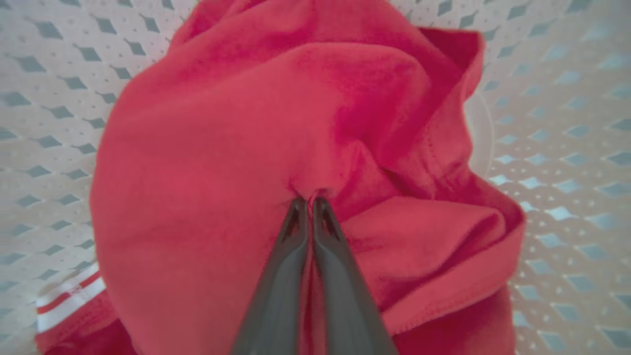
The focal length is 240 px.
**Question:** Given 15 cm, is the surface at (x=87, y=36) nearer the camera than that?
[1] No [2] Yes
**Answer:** 2

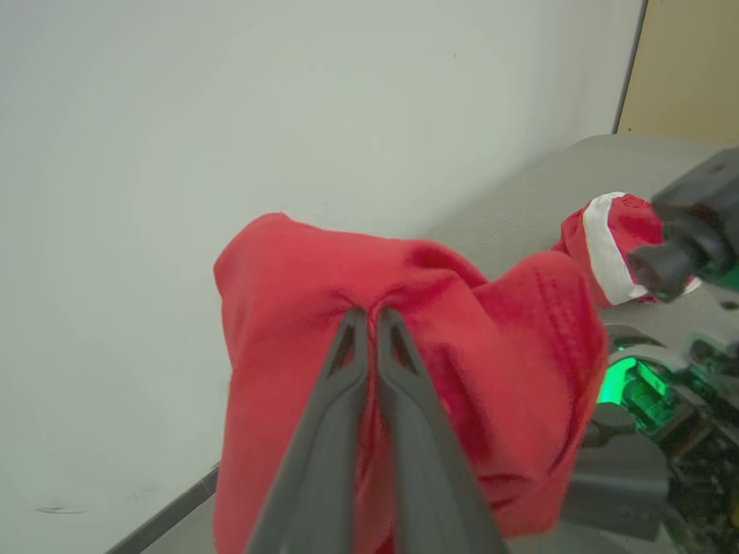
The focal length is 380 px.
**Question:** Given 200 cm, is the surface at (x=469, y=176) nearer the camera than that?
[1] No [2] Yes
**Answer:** 2

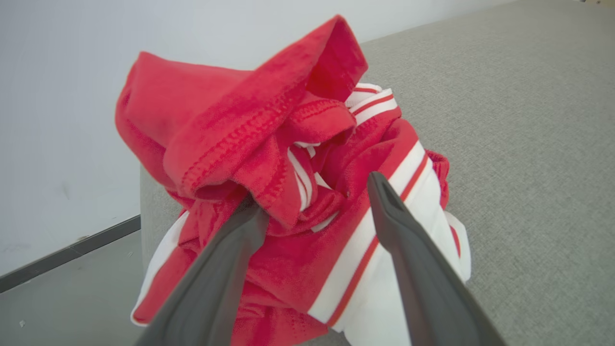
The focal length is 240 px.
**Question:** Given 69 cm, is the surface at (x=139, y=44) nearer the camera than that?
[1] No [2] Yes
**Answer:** 2

